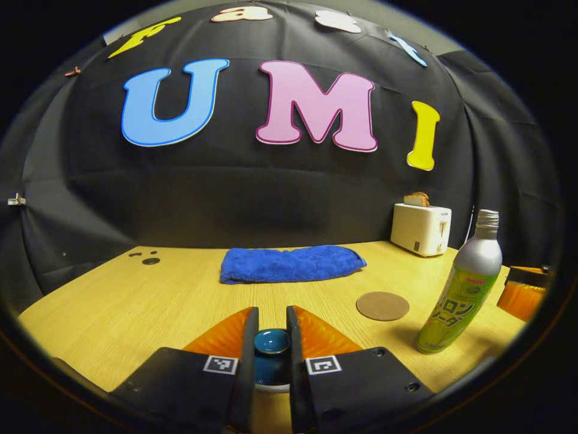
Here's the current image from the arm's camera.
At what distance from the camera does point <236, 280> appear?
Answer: That's 0.375 m.
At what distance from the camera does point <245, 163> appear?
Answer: That's 0.490 m.
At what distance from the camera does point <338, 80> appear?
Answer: That's 0.444 m.
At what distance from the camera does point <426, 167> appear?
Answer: That's 0.594 m.
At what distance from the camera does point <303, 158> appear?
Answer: That's 0.517 m.
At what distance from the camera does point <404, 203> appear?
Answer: That's 0.625 m.
